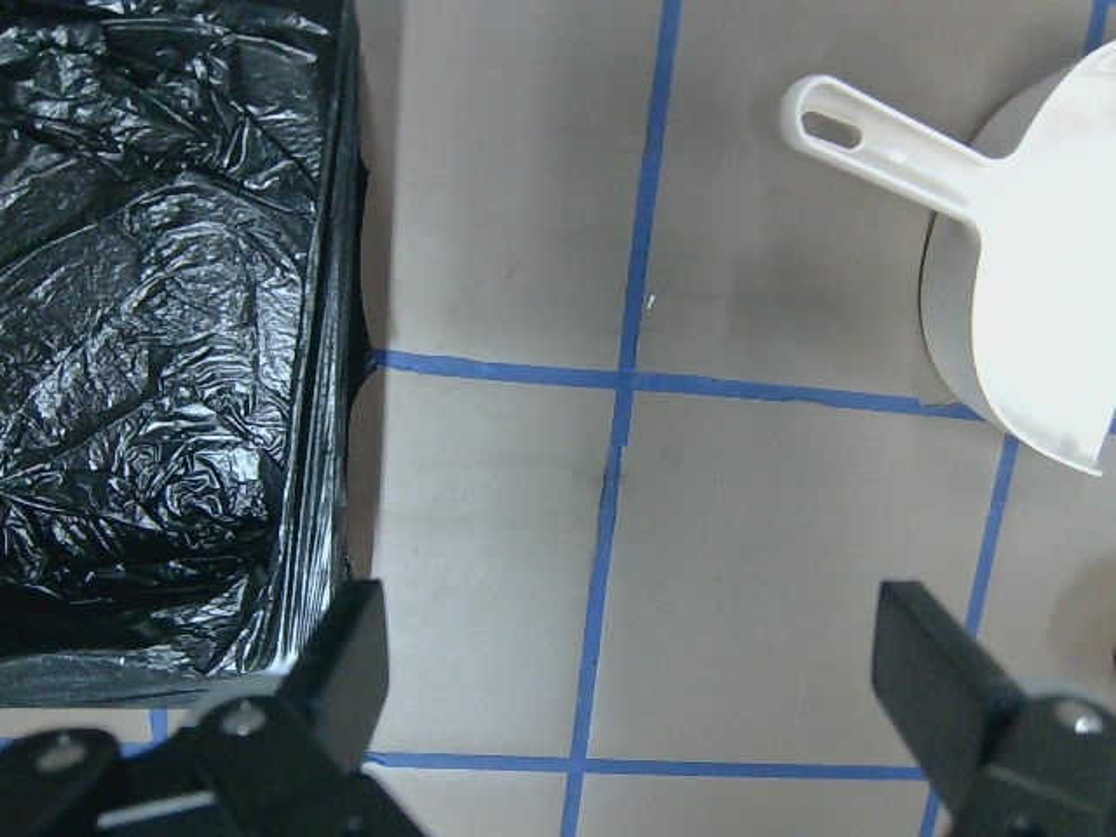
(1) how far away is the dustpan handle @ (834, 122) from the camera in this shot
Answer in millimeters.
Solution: 371 mm
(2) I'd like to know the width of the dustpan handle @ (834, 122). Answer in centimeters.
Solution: 3.1 cm
